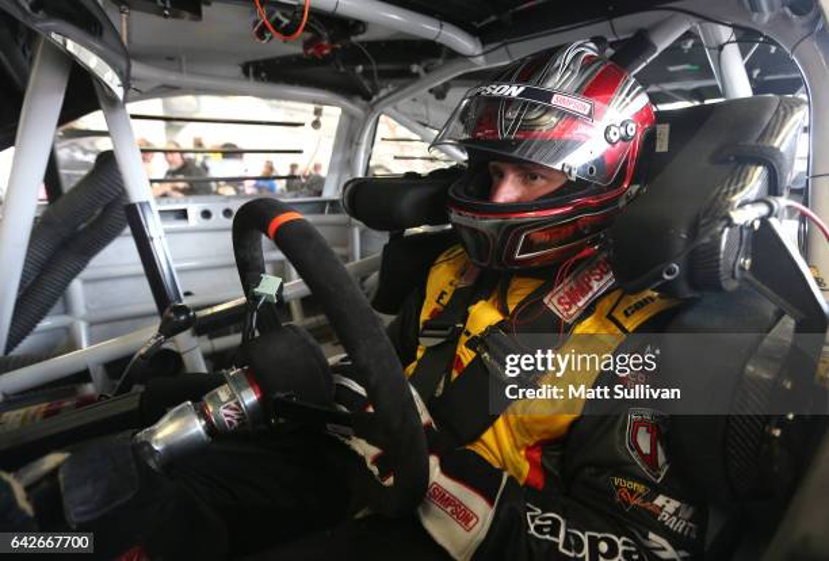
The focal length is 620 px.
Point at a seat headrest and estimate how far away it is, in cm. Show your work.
Position in the image: (703, 191)
Endpoints: (629, 290), (774, 96)
Size in the image = √((774 - 629)² + (290 - 96)²) = 242 px
Actual size ≈ 26.7 cm
Depth = focal length · actual size / size in the image = 620 · 26.7 / 242 = 68.4 cm
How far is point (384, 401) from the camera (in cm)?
53.9
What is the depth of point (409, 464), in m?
0.563
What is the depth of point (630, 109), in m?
0.892
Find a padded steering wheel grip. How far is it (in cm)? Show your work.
Position in the image: (350, 332)
Endpoints: (263, 199), (426, 487)
Size in the image = √((426 - 263)² + (487 - 199)²) = 331 px
Actual size ≈ 29.5 cm
Depth = focal length · actual size / size in the image = 620 · 29.5 / 331 = 55.3 cm
